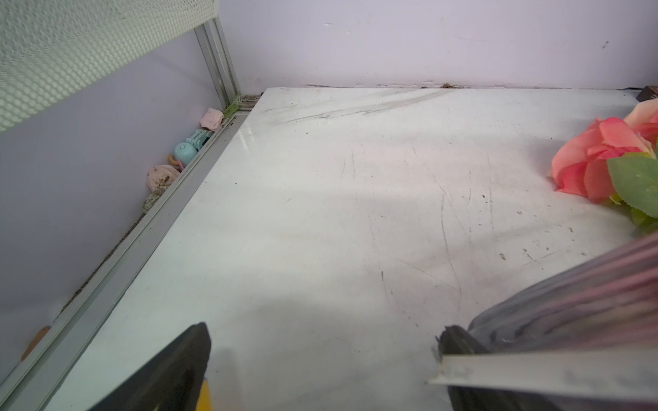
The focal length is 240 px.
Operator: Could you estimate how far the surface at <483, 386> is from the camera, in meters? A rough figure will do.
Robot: The camera is 0.07 m from the surface at <483, 386>.
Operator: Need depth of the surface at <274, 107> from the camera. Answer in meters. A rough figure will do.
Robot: It's about 0.37 m away.
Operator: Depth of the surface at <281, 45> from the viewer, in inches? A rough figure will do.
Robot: It's about 15 in away.
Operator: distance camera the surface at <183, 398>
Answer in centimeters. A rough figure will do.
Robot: It's roughly 8 cm from the lens.
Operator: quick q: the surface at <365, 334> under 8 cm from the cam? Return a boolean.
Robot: false
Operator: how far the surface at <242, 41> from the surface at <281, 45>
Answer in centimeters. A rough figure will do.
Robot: Approximately 7 cm.
